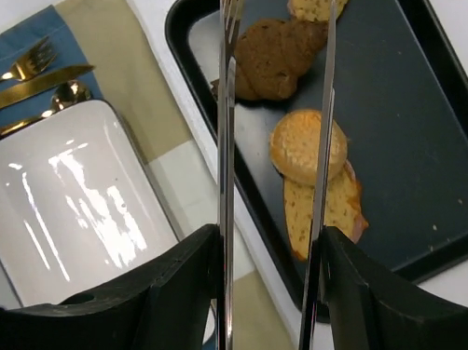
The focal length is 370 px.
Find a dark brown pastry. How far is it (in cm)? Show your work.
Location: (277, 49)
Edge pixels: (281, 20), (281, 100)
Apparent span = 100 − 20 = 80 px
Real span ≈ 6.8 cm
Depth = focal length × real span / apparent span = 370 × 6.8 / 80 = 31.4 cm
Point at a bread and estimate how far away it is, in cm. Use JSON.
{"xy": [295, 135], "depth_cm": 30.4}
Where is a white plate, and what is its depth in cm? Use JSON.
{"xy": [72, 214], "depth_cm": 34.6}
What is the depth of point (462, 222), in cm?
36.2
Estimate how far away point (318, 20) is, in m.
0.338
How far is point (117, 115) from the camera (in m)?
0.335
